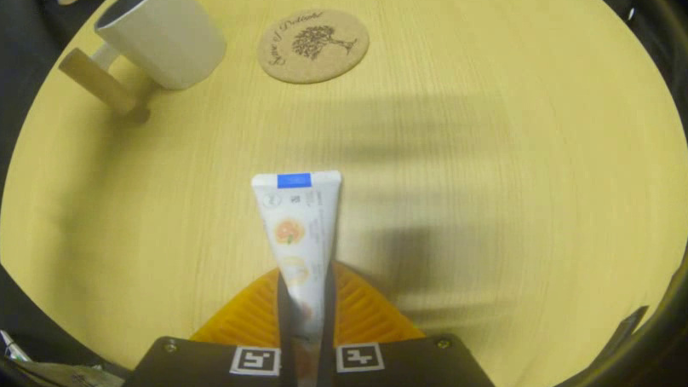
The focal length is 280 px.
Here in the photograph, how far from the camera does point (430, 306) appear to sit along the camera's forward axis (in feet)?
0.48

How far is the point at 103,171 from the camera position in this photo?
191 millimetres

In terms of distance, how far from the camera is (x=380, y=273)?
0.15 m

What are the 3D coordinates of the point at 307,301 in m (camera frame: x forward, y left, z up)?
(0.130, 0.016, -0.063)

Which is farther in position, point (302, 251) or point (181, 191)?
point (181, 191)

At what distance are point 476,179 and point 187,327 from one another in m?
0.23

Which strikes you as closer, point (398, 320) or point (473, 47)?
point (398, 320)

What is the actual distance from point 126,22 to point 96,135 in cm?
17.7

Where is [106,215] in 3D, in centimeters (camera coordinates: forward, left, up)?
(17.9, 21.2, -3.0)

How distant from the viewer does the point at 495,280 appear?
0.473 feet

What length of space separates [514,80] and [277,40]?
0.660ft

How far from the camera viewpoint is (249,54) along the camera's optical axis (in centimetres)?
20.0

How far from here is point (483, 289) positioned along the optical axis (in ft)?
0.47

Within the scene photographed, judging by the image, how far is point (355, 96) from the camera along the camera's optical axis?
0.18 metres

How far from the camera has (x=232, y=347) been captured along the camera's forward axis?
7.1 centimetres

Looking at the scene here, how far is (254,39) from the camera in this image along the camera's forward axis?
0.673ft

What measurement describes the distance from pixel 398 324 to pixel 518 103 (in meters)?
0.18

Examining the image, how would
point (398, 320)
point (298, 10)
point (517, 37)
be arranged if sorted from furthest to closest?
point (298, 10) > point (517, 37) > point (398, 320)

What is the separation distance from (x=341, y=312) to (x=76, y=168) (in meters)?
0.32

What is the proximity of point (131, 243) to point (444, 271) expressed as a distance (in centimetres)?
22.9

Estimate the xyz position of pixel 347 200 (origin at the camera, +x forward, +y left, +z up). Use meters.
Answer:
(0.164, -0.002, -0.005)

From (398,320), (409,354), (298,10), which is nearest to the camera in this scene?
(409,354)
